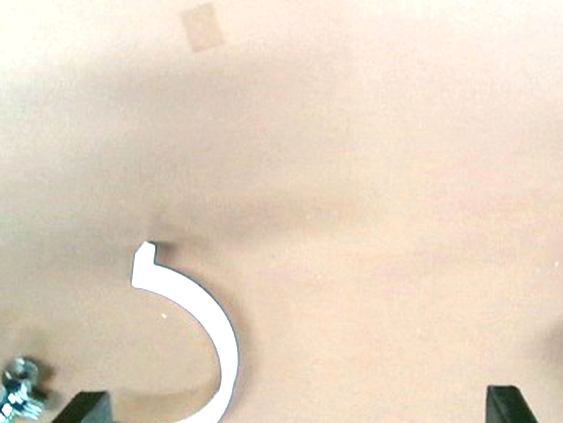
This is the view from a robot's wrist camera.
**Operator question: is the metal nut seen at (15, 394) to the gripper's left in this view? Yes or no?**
Yes.

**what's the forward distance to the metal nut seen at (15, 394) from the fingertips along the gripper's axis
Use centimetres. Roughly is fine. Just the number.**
32

